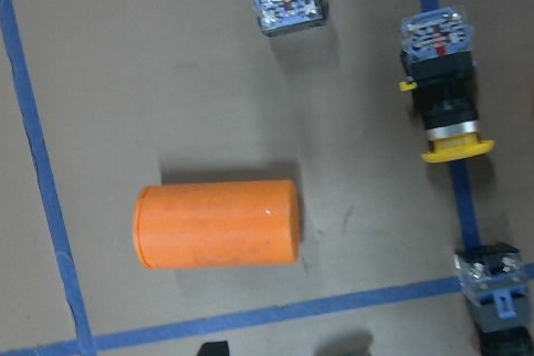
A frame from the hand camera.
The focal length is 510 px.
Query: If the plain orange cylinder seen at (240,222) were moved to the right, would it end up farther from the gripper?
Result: no
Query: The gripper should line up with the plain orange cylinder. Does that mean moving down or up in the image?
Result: up
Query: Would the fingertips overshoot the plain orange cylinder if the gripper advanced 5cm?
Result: no
